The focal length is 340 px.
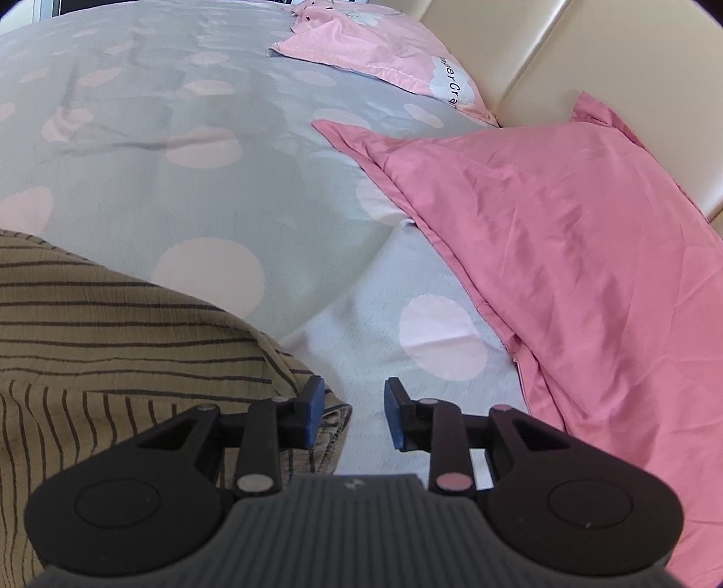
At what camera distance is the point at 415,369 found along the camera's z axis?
0.676ft

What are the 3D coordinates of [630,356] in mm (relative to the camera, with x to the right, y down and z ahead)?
(202, 37, 191)

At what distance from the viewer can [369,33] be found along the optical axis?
1.702 feet

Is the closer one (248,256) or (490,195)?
(248,256)

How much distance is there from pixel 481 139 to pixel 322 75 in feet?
0.924

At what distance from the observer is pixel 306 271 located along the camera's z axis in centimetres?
21.8

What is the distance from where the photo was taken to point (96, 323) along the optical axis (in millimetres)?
138

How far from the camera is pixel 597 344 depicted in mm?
210

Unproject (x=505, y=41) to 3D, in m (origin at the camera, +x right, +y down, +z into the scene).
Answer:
(0.314, -0.566, 0.507)

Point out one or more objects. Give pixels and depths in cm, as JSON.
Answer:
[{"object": "lighter printed pillow", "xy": [384, 50], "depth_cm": 50.4}, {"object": "cream headboard", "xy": [542, 45], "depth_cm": 43.7}, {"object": "bright pink pillow", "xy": [565, 235], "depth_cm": 23.9}]

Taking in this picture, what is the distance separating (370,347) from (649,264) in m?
0.240

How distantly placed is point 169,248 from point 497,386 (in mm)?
240

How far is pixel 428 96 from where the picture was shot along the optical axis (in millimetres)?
541

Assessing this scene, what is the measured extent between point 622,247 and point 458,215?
148 mm

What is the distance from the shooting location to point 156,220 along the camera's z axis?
0.198m

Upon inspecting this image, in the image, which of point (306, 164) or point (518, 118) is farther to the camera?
point (518, 118)

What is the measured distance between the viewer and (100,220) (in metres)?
0.180

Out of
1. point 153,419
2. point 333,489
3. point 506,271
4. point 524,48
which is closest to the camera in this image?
point 333,489
